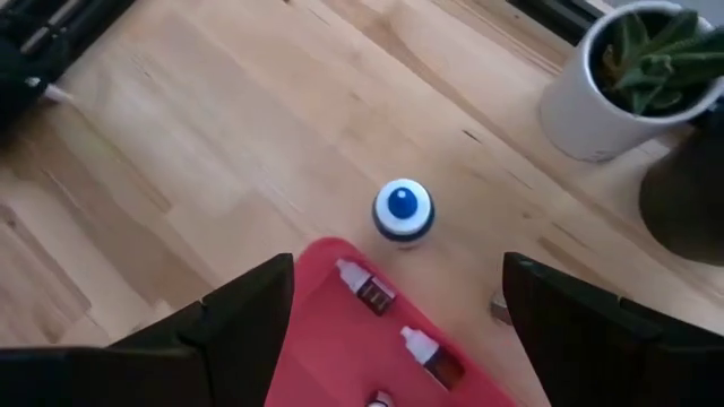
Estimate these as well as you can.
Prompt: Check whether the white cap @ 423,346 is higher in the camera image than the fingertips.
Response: no

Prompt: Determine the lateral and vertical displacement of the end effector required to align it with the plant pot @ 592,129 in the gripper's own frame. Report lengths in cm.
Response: 12.7 right; 2.0 up

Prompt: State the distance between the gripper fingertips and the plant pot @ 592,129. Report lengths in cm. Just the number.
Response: 18.4

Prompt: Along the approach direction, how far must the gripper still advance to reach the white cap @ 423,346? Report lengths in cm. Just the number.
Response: 9.9

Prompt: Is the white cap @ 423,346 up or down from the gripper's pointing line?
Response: down

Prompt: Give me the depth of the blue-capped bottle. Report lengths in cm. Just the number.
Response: 17.6

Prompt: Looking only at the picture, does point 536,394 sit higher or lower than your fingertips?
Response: lower

